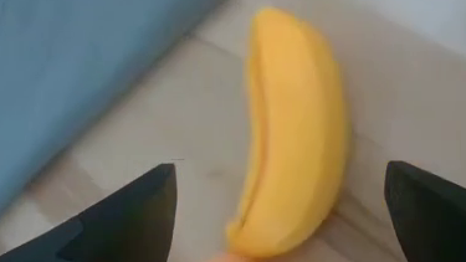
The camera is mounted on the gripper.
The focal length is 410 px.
The gripper's remaining advance to be level with the banana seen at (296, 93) is 0.034 m.
